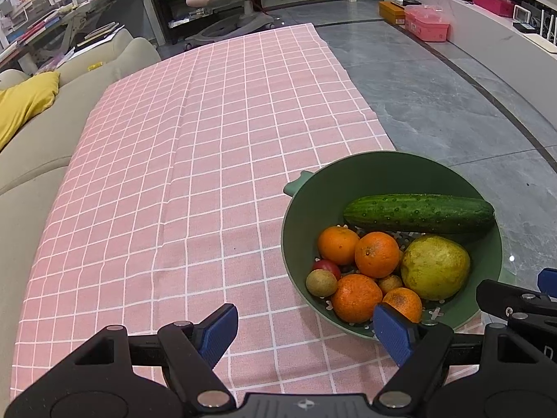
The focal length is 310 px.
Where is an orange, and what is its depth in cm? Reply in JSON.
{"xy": [357, 294], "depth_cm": 26.7}
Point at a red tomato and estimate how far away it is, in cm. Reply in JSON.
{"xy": [323, 264], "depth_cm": 29.7}
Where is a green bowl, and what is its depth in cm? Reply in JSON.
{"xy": [320, 195], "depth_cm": 30.4}
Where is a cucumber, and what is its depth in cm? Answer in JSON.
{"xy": [440, 214], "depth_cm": 26.4}
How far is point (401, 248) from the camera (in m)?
0.297
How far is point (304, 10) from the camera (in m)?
2.099
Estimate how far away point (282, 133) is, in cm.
45.8
